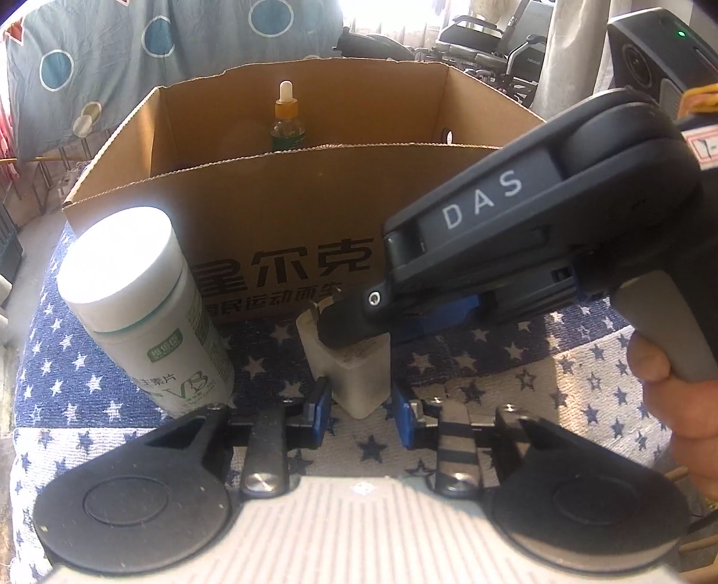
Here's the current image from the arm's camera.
### Figure out whether the cardboard box at (287, 216) or the white vitamin bottle at (144, 310) is nearer the camera.
the white vitamin bottle

### Figure out whether the surface at (237, 227) or the surface at (128, 105) is nearer the camera.
the surface at (237, 227)

### Figure out whether the surface at (302, 457) or the surface at (130, 107) is nearer the camera.
the surface at (302, 457)

### Figure out whether the surface at (450, 116) or the surface at (188, 47) is nearer the camera.
the surface at (450, 116)

